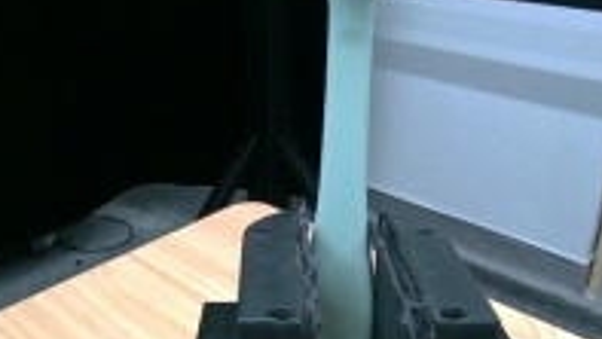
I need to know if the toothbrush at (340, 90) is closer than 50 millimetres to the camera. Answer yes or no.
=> No
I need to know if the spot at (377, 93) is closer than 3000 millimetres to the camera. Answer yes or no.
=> Yes
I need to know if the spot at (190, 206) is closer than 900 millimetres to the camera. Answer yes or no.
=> No
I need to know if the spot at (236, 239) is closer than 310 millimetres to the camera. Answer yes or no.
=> No
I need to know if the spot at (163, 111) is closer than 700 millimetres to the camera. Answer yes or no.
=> No
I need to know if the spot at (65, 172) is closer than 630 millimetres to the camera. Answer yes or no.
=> No
